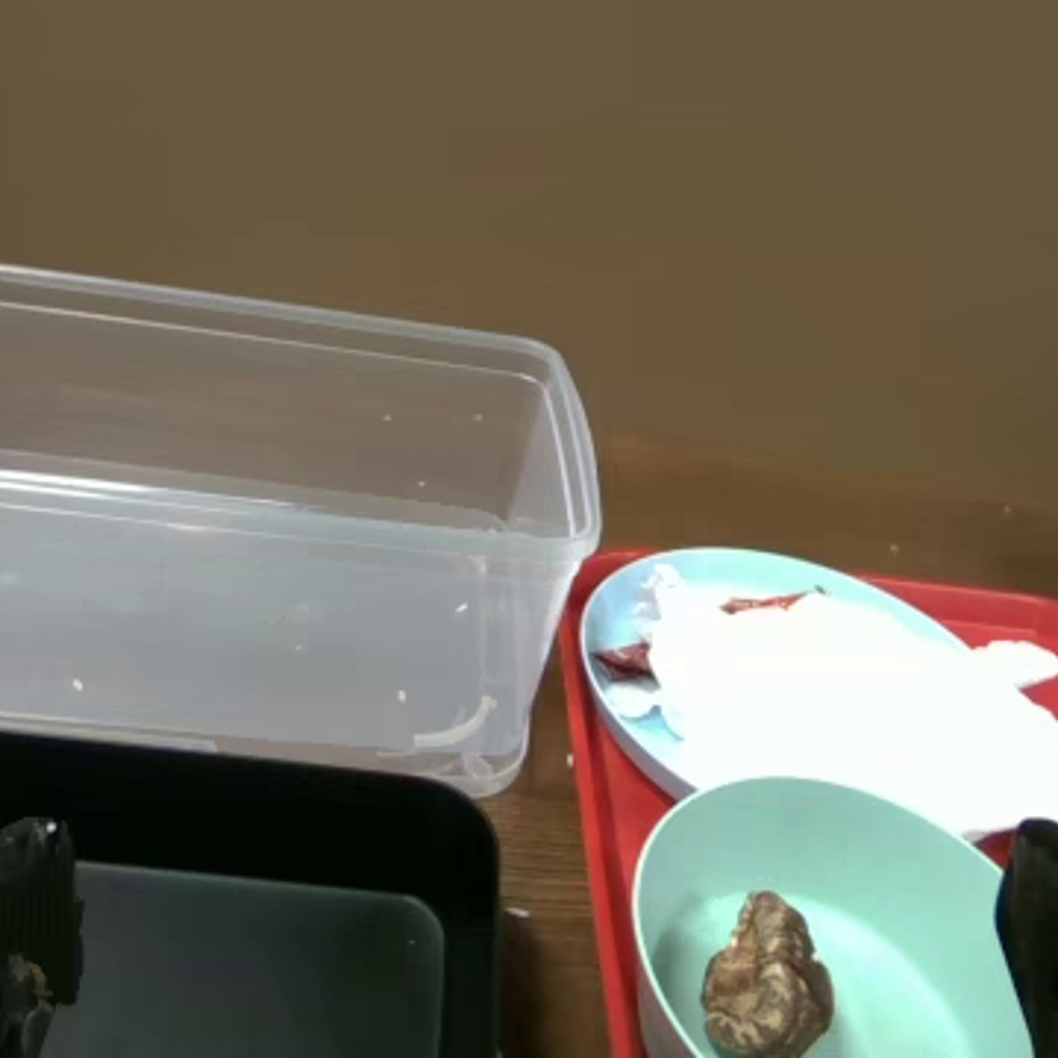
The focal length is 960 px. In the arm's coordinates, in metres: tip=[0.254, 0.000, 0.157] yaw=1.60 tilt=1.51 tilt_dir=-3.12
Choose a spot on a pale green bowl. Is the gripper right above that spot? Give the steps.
Pale green bowl: pixel (886, 883)
Where the gripper would land: below the image
Offset right in the image: about 0.133 m
Offset up in the image: about 0.138 m
Image right, in the arm's axes = (cos(yaw), sin(yaw)) = (cos(1.60), sin(1.60)) = (-0.029, 1.000)
Image up, in the arm's axes = (-sin(yaw), cos(yaw)) = (-1.000, -0.029)
Move = offset right * image right + offset up * image up = 0.133 * (-0.029, 1.000) + 0.138 * (-1.000, -0.029) = (-0.142, 0.129) m
Target = tip + move = (0.254, 0.000) + (-0.142, 0.129) = (0.112, 0.129) m
Length of the move = sqrt((-0.142)^2 + 0.129^2) = 0.192 m
Lined up (within 0.02 m)? 0.192 >= 0.02, so no
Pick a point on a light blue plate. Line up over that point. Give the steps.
Light blue plate: pixel (756, 574)
Where the gripper would land: below the image
Offset right in the image: about 0.132 m
Offset up in the image: about 0.334 m
Image right, in the arm's axes = (cos(yaw), sin(yaw)) = (cos(1.60), sin(1.60)) = (-0.029, 1.000)
Image up, in the arm's axes = (-sin(yaw), cos(yaw)) = (-1.000, -0.029)
Move = offset right * image right + offset up * image up = 0.132 * (-0.029, 1.000) + 0.334 * (-1.000, -0.029) = (-0.338, 0.122) m
Target = tip + move = (0.254, 0.000) + (-0.338, 0.122) = (-0.084, 0.122) m
Length of the move = sqrt((-0.338)^2 + 0.122^2) = 0.359 m
Lined up before moving (within 0.02 m)? 0.359 >= 0.02, so no
